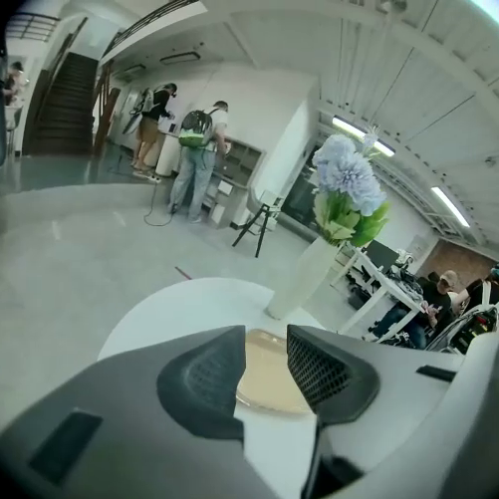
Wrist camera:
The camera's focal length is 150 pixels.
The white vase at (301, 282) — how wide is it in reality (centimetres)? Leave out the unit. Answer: 6.5
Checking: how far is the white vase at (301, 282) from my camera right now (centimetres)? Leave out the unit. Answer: 30.0
